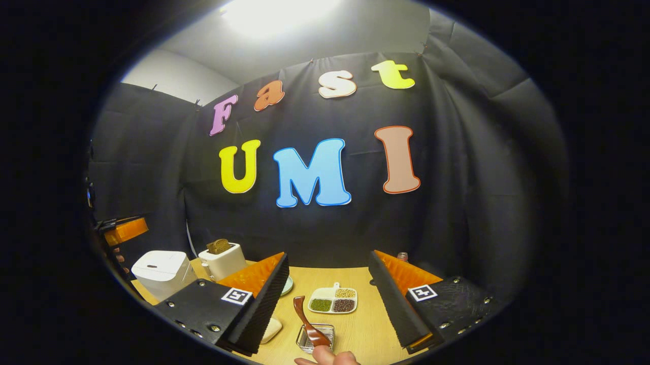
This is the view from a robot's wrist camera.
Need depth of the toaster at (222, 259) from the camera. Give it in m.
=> Around 0.514 m.
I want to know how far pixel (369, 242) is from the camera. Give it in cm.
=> Around 63.3 cm.
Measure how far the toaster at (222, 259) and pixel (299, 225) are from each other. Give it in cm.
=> Around 39.8 cm.
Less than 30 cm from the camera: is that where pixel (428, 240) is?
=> No.
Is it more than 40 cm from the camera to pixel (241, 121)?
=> Yes.
